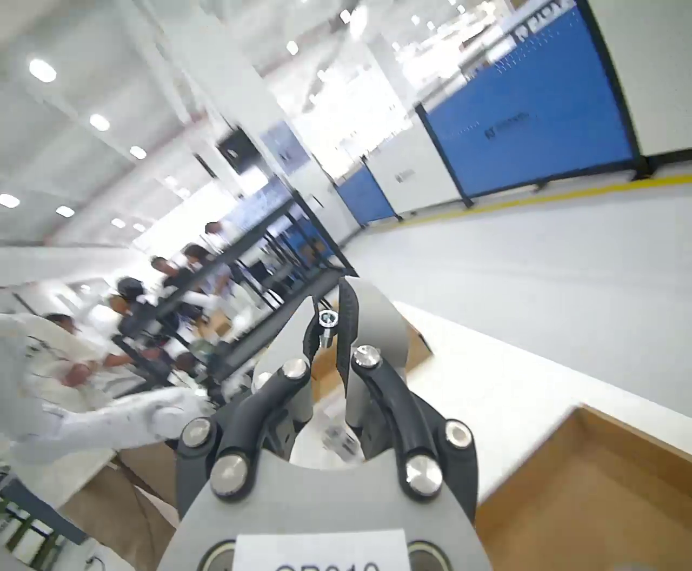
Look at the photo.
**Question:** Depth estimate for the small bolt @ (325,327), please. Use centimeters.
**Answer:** That's 12.2 cm.

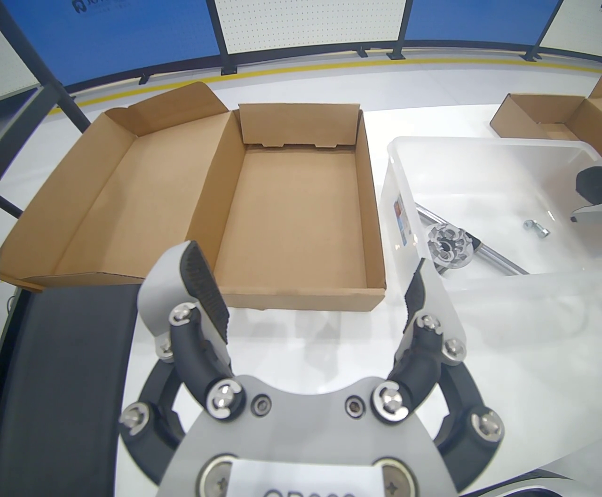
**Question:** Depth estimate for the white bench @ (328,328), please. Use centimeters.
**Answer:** That's 26.4 cm.

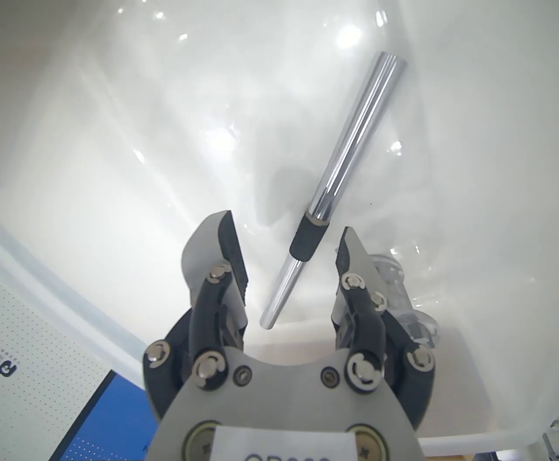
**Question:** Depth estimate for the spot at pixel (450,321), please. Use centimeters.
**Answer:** That's 16.7 cm.

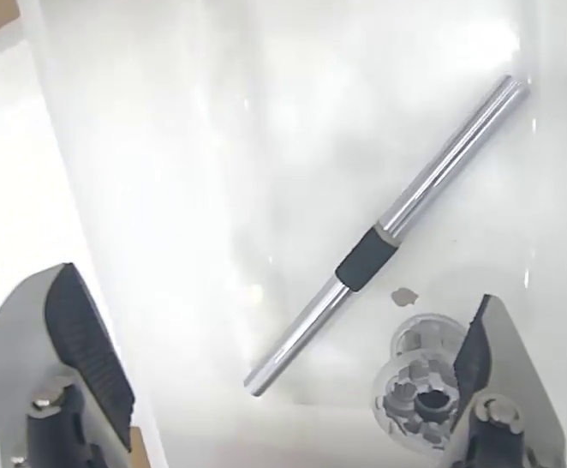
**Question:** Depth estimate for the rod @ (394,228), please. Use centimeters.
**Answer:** That's 20.5 cm.

